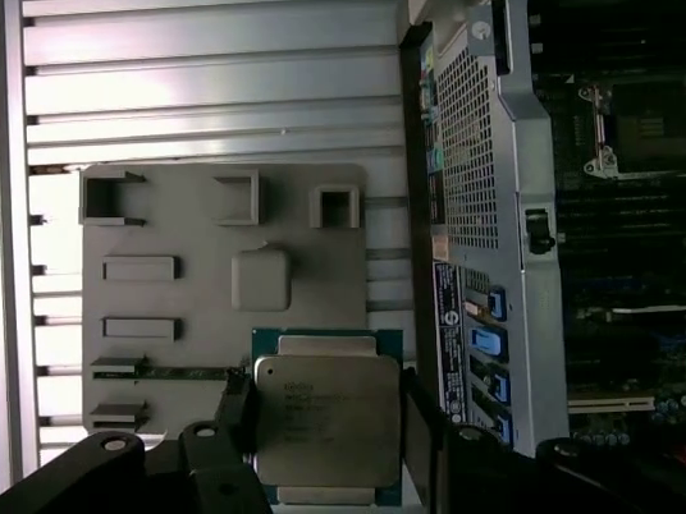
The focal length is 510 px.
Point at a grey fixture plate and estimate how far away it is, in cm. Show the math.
Location: (179, 233)
Endpoints: (83, 299), (364, 297)
Apparent span = √((364 − 83)² + (299 − 297)²) = 281 px
True span ≈ 21.5 cm
Depth = focal length × true span ÷ apparent span = 510 × 21.5 ÷ 281 = 39.0 cm
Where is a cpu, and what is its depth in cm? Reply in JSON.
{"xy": [328, 420], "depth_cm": 14.8}
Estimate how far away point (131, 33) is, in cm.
39.8
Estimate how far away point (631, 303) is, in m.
0.305
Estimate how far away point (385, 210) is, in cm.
38.9
